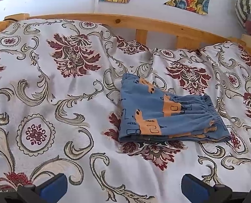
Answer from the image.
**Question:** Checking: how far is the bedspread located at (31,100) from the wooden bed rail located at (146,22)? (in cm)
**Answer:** 61.0 centimeters

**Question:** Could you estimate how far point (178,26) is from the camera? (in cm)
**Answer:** Looks like 74.2 centimeters.

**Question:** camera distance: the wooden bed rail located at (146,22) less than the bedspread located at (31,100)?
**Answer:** Nope.

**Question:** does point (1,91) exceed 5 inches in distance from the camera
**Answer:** Yep.

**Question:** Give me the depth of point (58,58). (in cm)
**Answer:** Depth: 43.1 centimeters.

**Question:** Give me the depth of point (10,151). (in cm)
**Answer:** Estimated at 20.0 centimeters.

